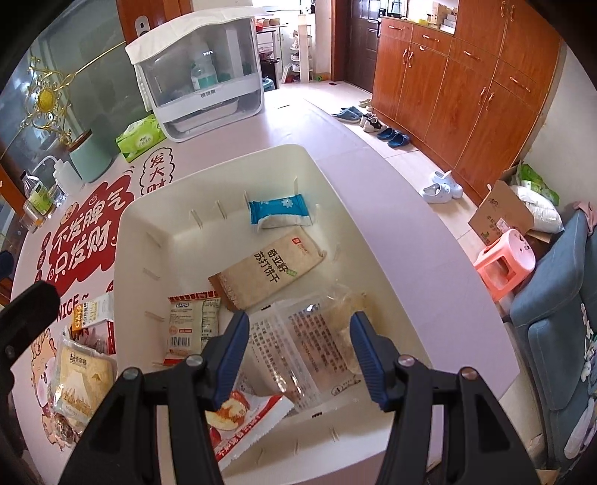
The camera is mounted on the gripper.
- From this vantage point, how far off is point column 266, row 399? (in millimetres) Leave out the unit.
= 145
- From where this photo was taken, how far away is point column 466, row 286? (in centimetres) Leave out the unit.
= 23.8
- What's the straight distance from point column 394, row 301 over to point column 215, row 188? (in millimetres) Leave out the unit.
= 229
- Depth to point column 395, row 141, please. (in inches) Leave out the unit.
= 59.0
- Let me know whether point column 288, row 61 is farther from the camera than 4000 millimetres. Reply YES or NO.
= NO
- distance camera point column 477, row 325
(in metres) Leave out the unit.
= 0.212
